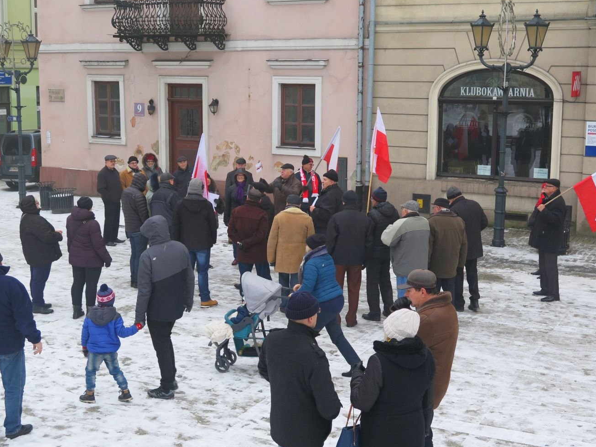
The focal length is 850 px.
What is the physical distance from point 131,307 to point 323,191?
3251 mm

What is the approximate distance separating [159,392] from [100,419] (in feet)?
2.43

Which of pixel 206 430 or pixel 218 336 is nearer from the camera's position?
pixel 206 430

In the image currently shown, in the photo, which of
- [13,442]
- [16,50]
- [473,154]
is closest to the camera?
[13,442]

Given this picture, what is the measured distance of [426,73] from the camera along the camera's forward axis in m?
18.6

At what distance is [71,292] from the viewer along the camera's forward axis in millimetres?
11622

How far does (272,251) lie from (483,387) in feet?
11.5

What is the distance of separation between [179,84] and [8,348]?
15.3m

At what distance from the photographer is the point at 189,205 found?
11.9 metres

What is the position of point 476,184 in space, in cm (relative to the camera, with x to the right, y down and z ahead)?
(387, -85, 1843)

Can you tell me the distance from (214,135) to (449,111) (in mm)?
6061

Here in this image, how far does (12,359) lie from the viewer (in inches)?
295

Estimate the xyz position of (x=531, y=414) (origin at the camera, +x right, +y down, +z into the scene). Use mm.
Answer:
(2253, 1839, 8209)

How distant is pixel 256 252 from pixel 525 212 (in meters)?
8.27

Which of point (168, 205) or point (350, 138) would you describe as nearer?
point (168, 205)

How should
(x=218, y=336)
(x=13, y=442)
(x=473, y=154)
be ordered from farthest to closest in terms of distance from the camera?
(x=473, y=154), (x=218, y=336), (x=13, y=442)

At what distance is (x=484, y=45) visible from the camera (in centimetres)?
1590

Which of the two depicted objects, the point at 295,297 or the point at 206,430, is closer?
the point at 295,297

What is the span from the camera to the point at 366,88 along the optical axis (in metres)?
19.2

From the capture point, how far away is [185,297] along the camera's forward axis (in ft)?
28.9

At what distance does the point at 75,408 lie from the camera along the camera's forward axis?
8.25 meters

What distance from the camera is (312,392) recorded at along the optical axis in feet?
17.9

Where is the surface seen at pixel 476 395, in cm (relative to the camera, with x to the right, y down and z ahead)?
(183, 176, 869)
